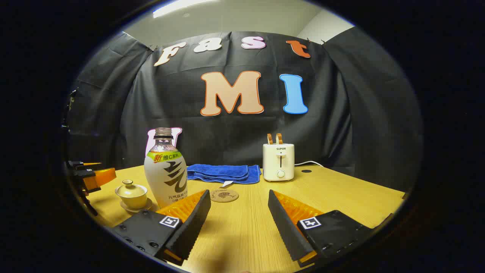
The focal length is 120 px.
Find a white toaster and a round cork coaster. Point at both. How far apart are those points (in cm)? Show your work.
White toaster: pixel (278, 160), depth ~ 44.4 cm
Round cork coaster: pixel (224, 196), depth ~ 35.7 cm
Difference in the image plane ~ 22.9 cm
Depth difference = 44.4 - 35.7 = 8.7 cm
Distance = sqrt(difference in the image plane**2 + depth difference**2) = sqrt(22.9**2 + 8.7**2) = 24.5 cm
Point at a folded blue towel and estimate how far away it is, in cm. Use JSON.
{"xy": [223, 172], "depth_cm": 57.5}
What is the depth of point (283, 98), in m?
0.694
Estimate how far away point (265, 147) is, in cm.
48.4
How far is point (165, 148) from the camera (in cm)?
14.2
